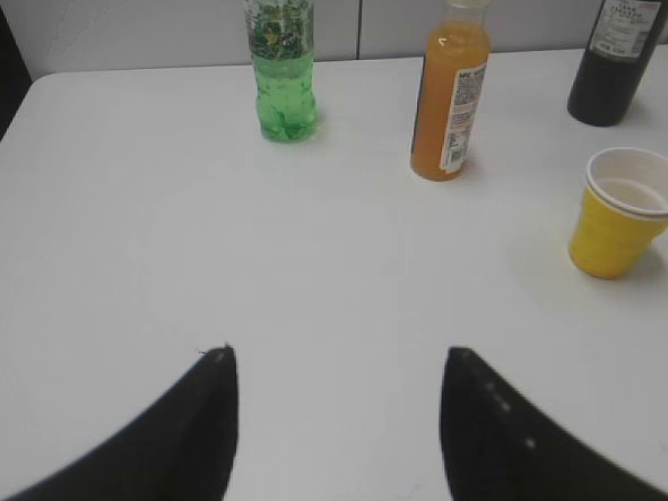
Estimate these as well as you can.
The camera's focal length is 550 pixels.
the point at (652, 29) camera range (m) = 0.508
Distance (the point at (356, 71), the point at (489, 482)) (m) = 0.610
camera-to-point at (300, 140) distance (m) = 0.554
depth of the point at (356, 71) (m) = 0.648
range to the point at (276, 374) (m) = 0.377
